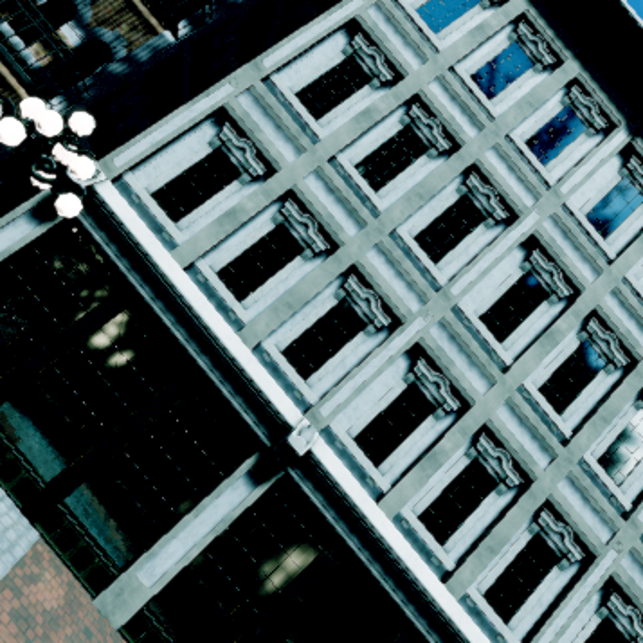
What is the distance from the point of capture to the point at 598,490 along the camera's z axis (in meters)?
10.0

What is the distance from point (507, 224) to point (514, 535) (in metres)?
5.29

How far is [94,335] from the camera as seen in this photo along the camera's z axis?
28.1 ft

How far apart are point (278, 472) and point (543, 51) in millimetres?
9170

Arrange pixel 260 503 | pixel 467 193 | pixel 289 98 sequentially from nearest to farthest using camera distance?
pixel 260 503
pixel 289 98
pixel 467 193

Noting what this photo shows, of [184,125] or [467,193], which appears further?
[467,193]

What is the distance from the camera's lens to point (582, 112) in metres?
10.9

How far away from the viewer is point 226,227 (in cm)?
898

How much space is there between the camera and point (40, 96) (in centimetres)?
866

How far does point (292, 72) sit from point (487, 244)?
457cm

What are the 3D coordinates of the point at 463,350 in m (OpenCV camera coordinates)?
(2.40, 0.44, 9.77)

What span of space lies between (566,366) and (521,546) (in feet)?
10.2

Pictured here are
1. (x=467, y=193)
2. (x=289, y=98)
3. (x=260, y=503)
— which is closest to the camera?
(x=260, y=503)

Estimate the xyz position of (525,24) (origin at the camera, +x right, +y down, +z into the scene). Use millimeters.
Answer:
(3952, -5787, 10682)

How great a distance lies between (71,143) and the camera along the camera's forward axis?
573 centimetres

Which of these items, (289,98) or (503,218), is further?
(503,218)

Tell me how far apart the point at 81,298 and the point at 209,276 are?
1.90 m

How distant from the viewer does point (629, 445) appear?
10470 mm

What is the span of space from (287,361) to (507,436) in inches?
152

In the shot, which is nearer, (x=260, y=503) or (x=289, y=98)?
(x=260, y=503)

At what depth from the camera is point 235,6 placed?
1033 centimetres

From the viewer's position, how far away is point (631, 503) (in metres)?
10.3

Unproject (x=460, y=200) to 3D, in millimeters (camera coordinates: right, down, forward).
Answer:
(2494, -2202, 10177)
